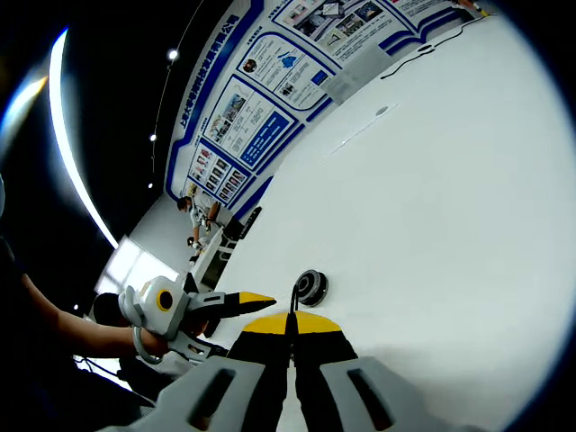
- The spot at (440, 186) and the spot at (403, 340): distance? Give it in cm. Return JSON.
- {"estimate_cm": 15.0}
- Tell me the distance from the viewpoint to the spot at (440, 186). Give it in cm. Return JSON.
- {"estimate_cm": 15.0}
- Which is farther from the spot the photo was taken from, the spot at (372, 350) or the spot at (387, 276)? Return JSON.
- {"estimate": "spot at (387, 276)"}
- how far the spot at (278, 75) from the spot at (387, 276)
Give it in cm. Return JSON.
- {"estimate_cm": 231.7}
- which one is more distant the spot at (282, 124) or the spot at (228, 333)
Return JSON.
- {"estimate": "spot at (282, 124)"}
